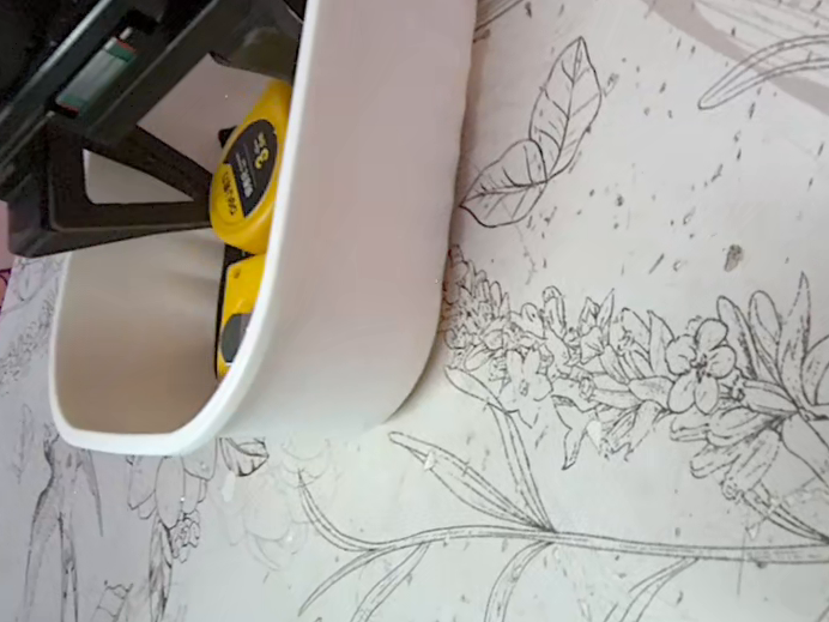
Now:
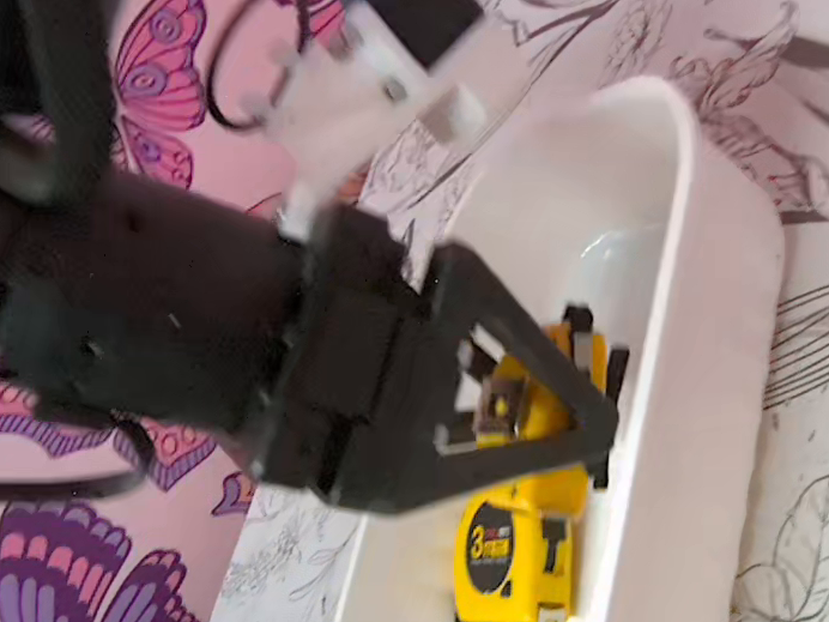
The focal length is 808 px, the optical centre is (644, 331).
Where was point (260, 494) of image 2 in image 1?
[15, 281]
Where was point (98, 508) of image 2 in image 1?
out of view
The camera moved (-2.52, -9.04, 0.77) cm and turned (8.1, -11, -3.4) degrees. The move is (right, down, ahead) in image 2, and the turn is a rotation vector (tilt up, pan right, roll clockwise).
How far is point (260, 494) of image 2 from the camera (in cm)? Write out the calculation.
Same point in image 1: (15, 281)
Lens distortion: small, but non-square pixels can throw off triangulation
Estimated depth: about 64.6 cm
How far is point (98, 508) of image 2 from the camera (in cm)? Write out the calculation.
Same point in image 1: out of view, so can't triangulate
Estimated depth: about 65.7 cm
